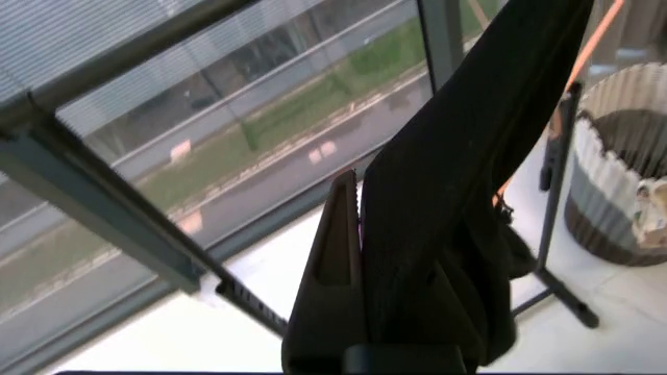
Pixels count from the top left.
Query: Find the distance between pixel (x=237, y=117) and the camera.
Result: around 132.0 cm
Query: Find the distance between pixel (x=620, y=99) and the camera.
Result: around 104.0 cm
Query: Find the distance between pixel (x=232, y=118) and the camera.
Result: around 131.5 cm
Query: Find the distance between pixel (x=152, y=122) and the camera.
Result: around 120.5 cm
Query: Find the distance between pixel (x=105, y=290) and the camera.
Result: around 153.3 cm
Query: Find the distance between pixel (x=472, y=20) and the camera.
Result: around 141.8 cm
